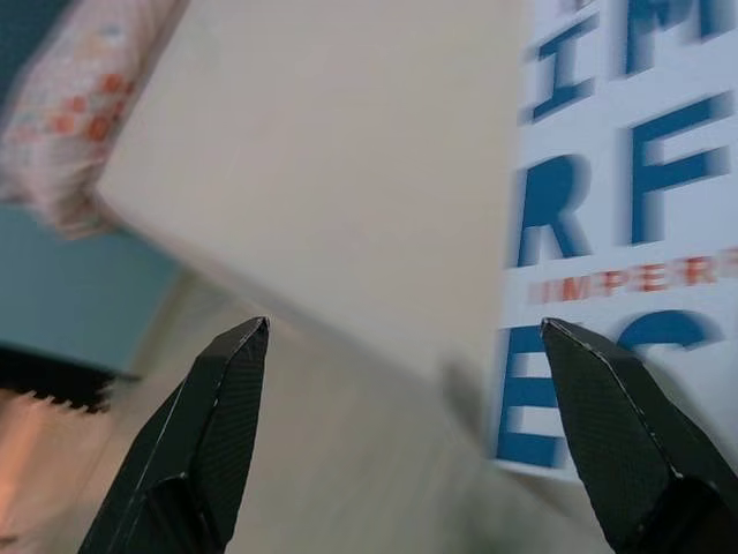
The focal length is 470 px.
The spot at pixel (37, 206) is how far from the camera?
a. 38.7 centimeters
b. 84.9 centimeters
b
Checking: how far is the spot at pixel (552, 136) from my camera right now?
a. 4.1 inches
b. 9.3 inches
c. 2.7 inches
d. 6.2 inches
d
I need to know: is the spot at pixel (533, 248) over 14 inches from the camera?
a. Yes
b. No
b
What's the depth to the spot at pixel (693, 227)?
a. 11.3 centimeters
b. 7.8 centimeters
a
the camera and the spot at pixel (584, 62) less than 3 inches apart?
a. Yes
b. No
b
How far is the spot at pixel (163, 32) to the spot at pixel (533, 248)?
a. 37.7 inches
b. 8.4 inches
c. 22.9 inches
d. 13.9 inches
a
